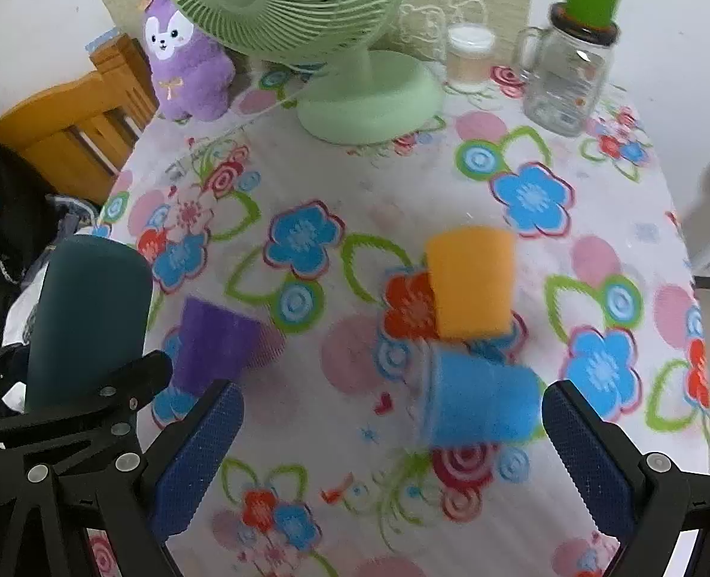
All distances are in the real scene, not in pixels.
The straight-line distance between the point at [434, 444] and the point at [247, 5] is 32.4 cm.
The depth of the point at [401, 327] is 29.4 cm.
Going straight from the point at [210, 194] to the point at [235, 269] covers 11.3 cm.
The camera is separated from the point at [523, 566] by 20.0 cm.
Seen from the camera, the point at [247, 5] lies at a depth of 19.9 cm.
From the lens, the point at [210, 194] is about 39.1 cm away.
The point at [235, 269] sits 34.4 cm from the camera.
